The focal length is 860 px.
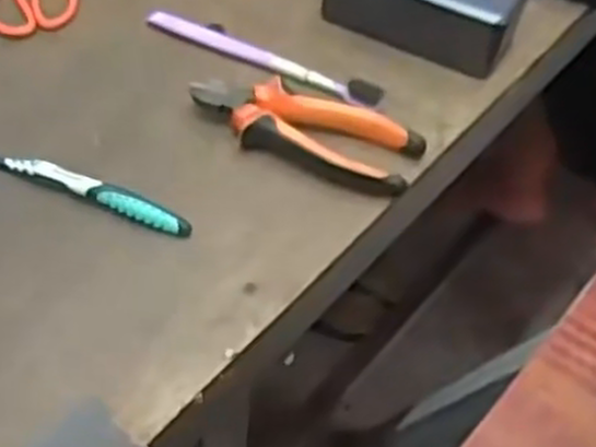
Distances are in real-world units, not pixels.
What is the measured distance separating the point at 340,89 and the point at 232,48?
82 mm

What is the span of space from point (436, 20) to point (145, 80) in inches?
8.03

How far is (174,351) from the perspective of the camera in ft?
1.577

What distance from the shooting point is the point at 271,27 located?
640 millimetres

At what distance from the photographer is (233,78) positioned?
0.590 metres

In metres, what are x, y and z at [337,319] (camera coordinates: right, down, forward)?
(0.054, 0.139, 1.255)

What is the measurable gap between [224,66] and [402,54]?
0.126m

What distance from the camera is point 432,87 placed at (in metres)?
0.612

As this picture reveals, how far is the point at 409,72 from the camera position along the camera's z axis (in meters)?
0.619

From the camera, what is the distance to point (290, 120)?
1.819ft

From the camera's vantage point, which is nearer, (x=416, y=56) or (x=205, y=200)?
(x=205, y=200)

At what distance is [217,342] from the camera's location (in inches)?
19.11

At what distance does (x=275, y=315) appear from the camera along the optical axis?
0.497m

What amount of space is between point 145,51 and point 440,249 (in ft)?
2.351

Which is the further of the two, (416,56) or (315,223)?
(416,56)

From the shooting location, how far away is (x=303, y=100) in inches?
22.16

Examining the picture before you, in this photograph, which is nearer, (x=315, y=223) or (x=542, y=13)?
(x=315, y=223)

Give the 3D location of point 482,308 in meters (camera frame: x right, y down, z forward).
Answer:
(0.255, 0.122, 1.261)

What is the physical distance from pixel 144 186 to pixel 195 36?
0.457ft

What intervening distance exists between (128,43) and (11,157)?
0.134m

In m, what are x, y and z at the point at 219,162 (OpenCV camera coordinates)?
(-0.051, -0.039, 0.557)
